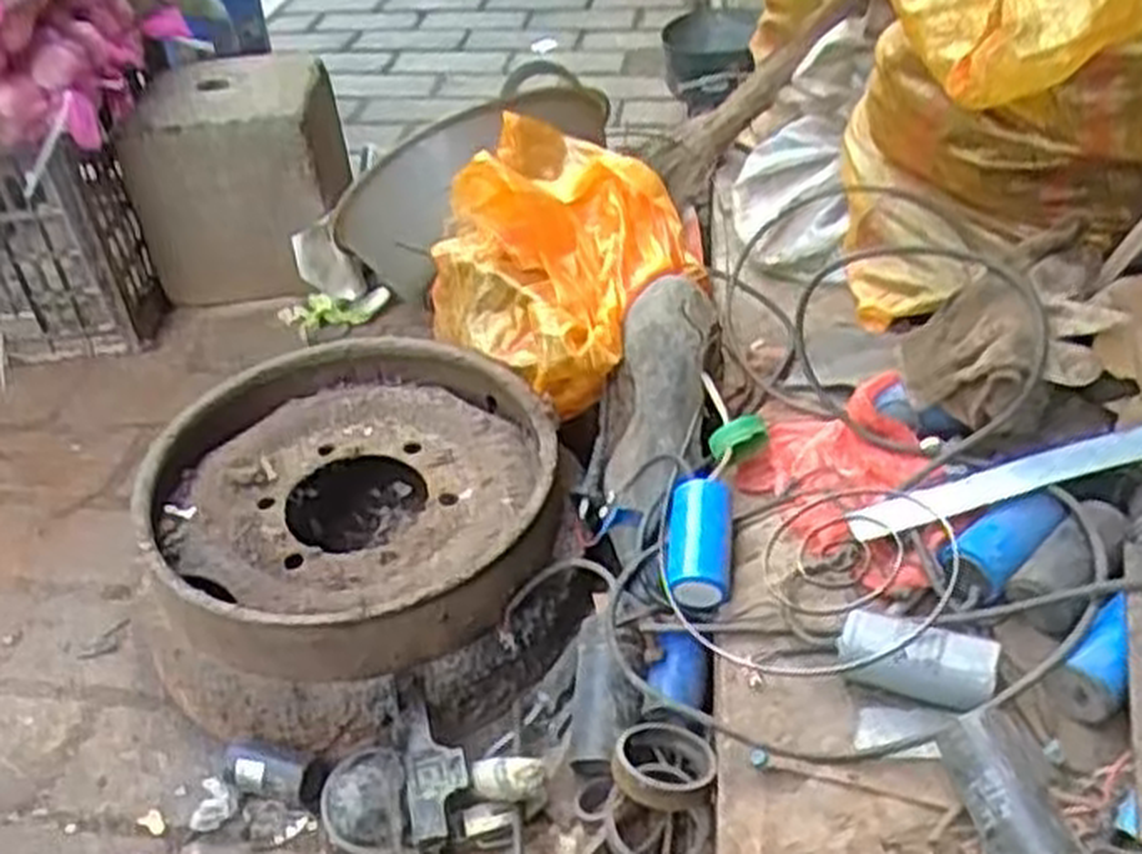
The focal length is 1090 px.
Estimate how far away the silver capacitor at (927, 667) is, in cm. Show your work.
Edge pixels: (835, 641), (996, 682)
True span ≈ 11.5 cm
Apparent span = √((996 − 835)² + (682 − 641)²) = 166 px
Distance from the camera = focal length × true span ÷ apparent span = 1090 × 11.5 ÷ 166 = 75.5 cm
